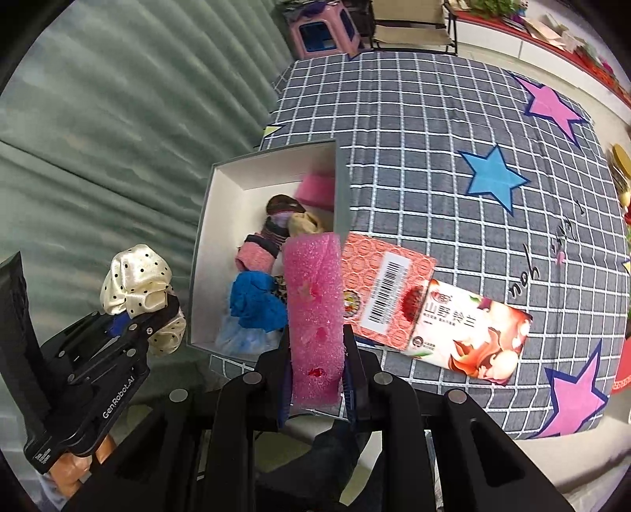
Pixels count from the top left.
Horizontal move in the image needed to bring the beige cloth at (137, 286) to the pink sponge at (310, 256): right.
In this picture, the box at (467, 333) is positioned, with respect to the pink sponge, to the right.
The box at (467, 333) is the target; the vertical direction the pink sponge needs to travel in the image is down.
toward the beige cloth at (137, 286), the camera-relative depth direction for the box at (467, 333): closer
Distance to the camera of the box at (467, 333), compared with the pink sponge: farther.
